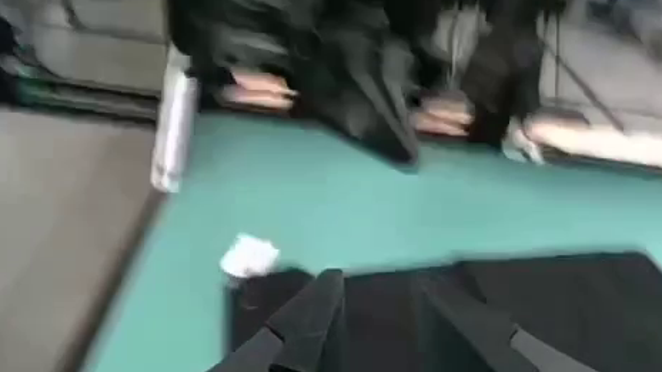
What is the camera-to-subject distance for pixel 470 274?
42.2cm

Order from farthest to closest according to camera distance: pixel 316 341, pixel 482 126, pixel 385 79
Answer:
1. pixel 482 126
2. pixel 385 79
3. pixel 316 341

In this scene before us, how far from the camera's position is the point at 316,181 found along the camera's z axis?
490 millimetres

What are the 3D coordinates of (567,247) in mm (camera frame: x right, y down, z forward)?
(244, 64, 473)

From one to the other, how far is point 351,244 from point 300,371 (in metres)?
0.372

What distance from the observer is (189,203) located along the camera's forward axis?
0.439 meters

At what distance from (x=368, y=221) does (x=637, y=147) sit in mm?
442

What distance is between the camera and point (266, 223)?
434mm

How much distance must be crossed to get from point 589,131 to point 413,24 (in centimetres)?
50.8

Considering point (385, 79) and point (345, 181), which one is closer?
point (385, 79)

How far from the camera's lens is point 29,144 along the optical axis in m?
1.718

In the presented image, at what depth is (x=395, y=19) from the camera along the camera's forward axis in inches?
9.73

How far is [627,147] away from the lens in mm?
639

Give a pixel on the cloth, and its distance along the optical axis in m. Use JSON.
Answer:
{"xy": [542, 304], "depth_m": 0.408}

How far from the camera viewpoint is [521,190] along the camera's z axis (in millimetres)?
535

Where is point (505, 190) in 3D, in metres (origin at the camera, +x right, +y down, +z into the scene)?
(0.201, 0.005, 0.531)

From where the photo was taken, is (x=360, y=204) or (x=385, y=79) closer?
(x=385, y=79)

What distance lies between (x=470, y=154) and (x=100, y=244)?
1.252 m
